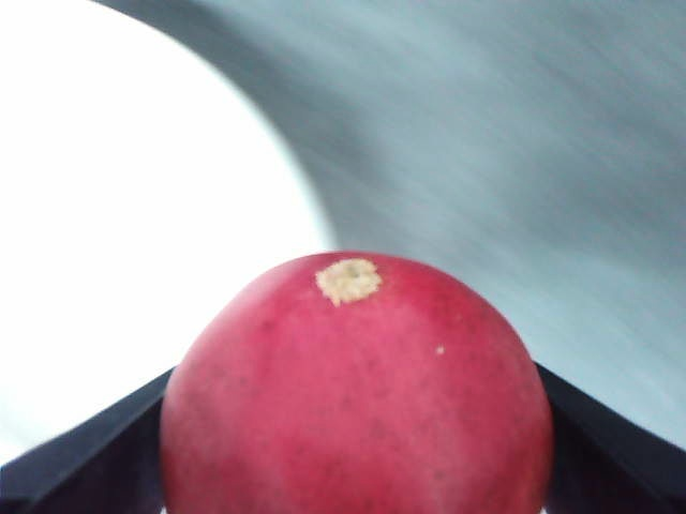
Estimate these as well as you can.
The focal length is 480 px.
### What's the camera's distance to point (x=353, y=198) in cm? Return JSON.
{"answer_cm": 18.3}

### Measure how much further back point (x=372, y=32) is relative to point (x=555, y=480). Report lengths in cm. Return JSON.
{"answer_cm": 8.4}

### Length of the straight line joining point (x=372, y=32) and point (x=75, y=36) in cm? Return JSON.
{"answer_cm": 10.4}

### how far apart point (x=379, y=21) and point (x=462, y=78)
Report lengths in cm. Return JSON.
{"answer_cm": 3.4}

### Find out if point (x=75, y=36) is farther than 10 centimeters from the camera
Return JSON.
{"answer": true}

